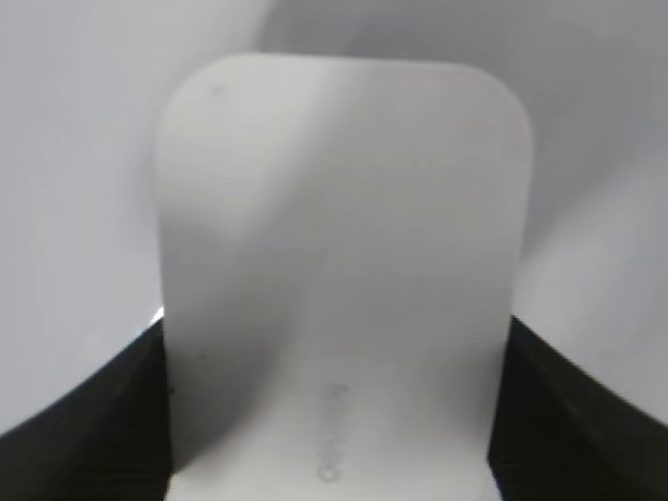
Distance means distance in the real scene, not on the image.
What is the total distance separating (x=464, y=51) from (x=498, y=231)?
73 mm

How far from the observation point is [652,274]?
0.540 ft

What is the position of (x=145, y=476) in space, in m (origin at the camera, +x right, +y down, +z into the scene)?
(-0.030, 0.036, 0.092)

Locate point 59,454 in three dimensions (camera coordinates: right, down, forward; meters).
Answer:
(-0.034, 0.025, 0.071)

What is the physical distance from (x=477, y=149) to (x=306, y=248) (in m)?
0.032

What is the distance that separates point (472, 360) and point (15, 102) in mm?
143

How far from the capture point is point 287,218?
0.308ft

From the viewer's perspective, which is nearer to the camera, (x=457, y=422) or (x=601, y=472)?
(x=601, y=472)

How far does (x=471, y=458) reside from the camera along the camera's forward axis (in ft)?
0.352

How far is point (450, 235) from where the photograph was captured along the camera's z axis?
0.094 meters

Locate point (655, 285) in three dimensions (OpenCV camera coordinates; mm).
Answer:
(93, 10, 166)

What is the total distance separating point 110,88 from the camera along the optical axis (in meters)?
0.158

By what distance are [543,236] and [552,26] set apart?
0.057 meters

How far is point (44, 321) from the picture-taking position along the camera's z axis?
183mm

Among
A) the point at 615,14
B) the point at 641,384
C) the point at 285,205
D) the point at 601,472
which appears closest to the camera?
the point at 601,472

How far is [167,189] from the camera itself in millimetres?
94

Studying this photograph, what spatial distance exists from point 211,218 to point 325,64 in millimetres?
31

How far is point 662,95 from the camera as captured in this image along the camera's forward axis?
0.488 feet

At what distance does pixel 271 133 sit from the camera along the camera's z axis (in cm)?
9.0

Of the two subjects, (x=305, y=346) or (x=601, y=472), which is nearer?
(x=601, y=472)

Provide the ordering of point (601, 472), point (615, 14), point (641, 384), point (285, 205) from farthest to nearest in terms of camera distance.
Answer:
1. point (641, 384)
2. point (615, 14)
3. point (285, 205)
4. point (601, 472)

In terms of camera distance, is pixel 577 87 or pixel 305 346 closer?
pixel 305 346

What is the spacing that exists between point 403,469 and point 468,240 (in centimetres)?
4.6
